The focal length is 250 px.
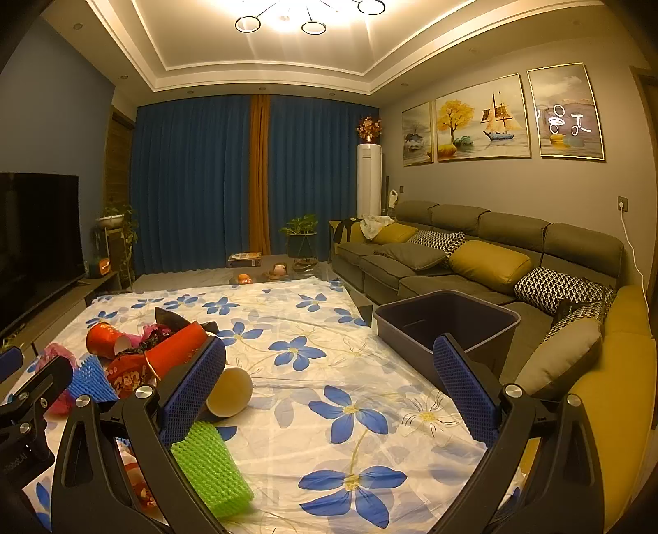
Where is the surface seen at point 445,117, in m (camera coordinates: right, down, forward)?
(1.290, -1.650, 2.202)

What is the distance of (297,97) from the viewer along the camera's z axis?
3.035 meters

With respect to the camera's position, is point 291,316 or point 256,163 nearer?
point 291,316

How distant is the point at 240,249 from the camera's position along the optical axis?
3.306 metres

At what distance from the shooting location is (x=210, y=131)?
9.134 feet

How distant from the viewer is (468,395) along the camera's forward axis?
0.075 metres

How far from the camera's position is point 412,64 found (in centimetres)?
198.1

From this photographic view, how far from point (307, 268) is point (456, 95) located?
245.1cm

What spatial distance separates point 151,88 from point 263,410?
357.9 centimetres

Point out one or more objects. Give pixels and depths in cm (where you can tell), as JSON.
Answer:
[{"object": "dark grey bin", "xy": [448, 325], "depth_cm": 54.7}, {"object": "grey sofa", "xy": [514, 230], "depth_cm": 150.7}, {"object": "green net", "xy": [212, 473]}]

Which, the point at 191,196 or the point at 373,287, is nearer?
the point at 373,287

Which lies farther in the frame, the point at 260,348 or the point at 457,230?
the point at 457,230

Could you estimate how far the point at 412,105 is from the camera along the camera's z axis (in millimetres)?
2673

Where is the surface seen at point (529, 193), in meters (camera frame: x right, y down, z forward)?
(1.602, -0.595, 1.479)

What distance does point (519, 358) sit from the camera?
0.669m

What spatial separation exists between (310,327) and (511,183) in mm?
2103

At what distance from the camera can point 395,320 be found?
52.4 cm

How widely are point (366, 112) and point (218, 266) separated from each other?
3182mm
